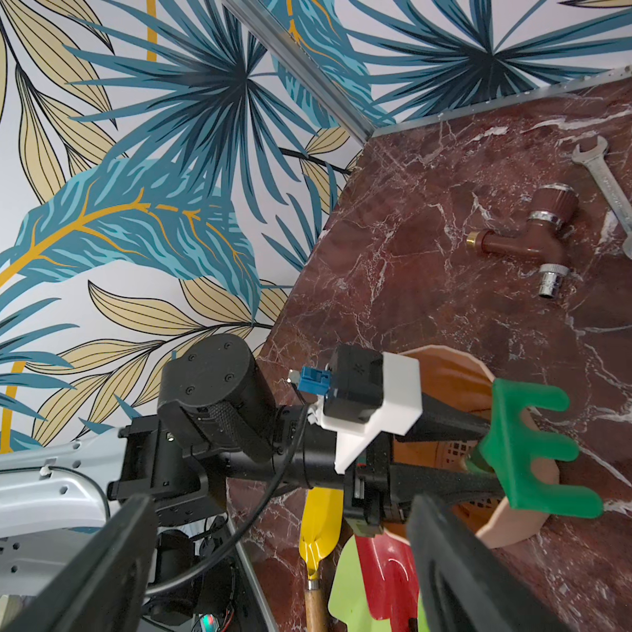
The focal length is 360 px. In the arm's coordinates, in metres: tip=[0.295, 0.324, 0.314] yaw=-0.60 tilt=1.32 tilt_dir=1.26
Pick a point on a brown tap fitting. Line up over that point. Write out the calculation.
Brown tap fitting: at (537, 244)
Going straight down, the gripper lands at: (605, 600)
Error right in the image ≈ 0.083 m, ignoring height (the point only appears left of the landing spot because of the viewpoint)
Error up in the image ≈ 0.261 m
Image right, in the arm's axes = (cos(yaw), sin(yaw)) = (cos(-0.60), sin(-0.60)) = (0.825, -0.565)
Image up, in the arm's axes = (-sin(yaw), cos(yaw)) = (0.565, 0.825)
Move = error right × image right + error up × image up = 0.083 × (0.825, -0.565) + 0.261 × (0.565, 0.825) = (0.216, 0.168) m
New position = tip + move = (0.295, 0.324) + (0.216, 0.168) = (0.511, 0.492) m
Length of the move = √(0.216² + 0.168²) = 0.274 m
Lined up before moving (within 0.02 m)? 0.274 ≥ 0.02, so no
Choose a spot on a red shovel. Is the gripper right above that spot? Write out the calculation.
Red shovel: at (386, 556)
Going straight down, the gripper lands at: (605, 600)
Error right in the image ≈ -0.171 m
Error up in the image ≈ 0.043 m
Image right, in the arm's axes = (cos(yaw), sin(yaw)) = (cos(-0.60), sin(-0.60)) = (0.825, -0.565)
Image up, in the arm's axes = (-sin(yaw), cos(yaw)) = (0.565, 0.825)
Move = error right × image right + error up × image up = -0.171 × (0.825, -0.565) + 0.043 × (0.565, 0.825) = (-0.117, 0.132) m
New position = tip + move = (0.295, 0.324) + (-0.117, 0.132) = (0.178, 0.456) m
Length of the move = √((-0.117)² + 0.132²) = 0.176 m
Lined up (within 0.02 m)? 0.176 ≥ 0.02, so no
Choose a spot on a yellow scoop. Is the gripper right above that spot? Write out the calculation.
Yellow scoop: at (323, 510)
Going straight down, the gripper lands at: (605, 600)
Error right in the image ≈ -0.243 m
Error up in the image ≈ 0.095 m
Image right, in the arm's axes = (cos(yaw), sin(yaw)) = (cos(-0.60), sin(-0.60)) = (0.825, -0.565)
Image up, in the arm's axes = (-sin(yaw), cos(yaw)) = (0.565, 0.825)
Move = error right × image right + error up × image up = -0.243 × (0.825, -0.565) + 0.095 × (0.565, 0.825) = (-0.147, 0.216) m
New position = tip + move = (0.295, 0.324) + (-0.147, 0.216) = (0.148, 0.540) m
Length of the move = √((-0.147)² + 0.216²) = 0.261 m
Lined up (within 0.02 m)? 0.261 ≥ 0.02, so no
